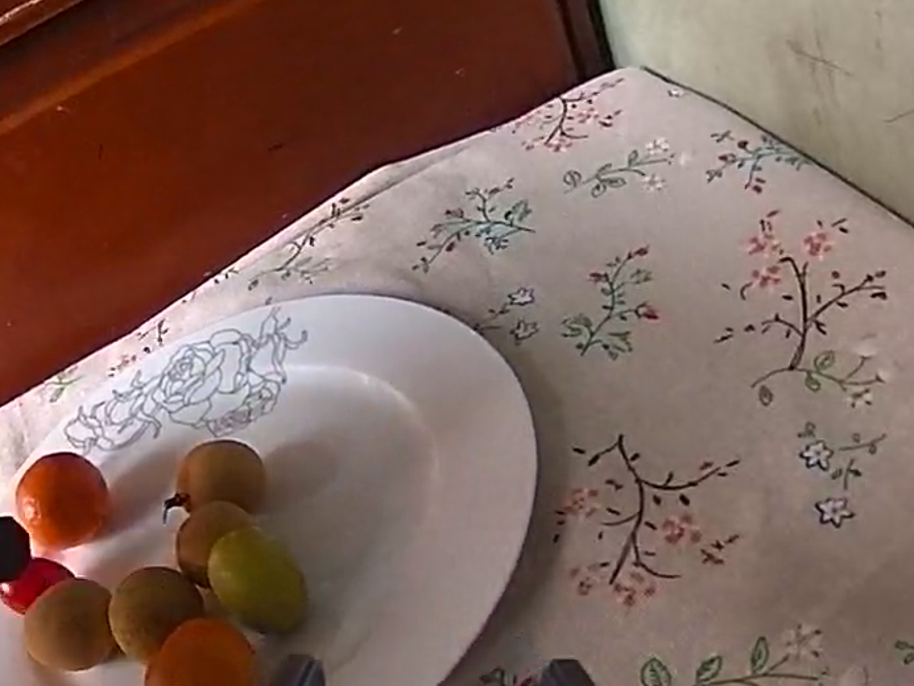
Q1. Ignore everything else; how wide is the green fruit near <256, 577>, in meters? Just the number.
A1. 0.032

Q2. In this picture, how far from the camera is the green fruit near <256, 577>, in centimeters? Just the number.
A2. 25.6

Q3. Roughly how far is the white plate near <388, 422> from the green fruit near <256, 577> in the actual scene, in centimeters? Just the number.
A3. 8.0

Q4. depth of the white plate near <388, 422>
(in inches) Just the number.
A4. 12.4

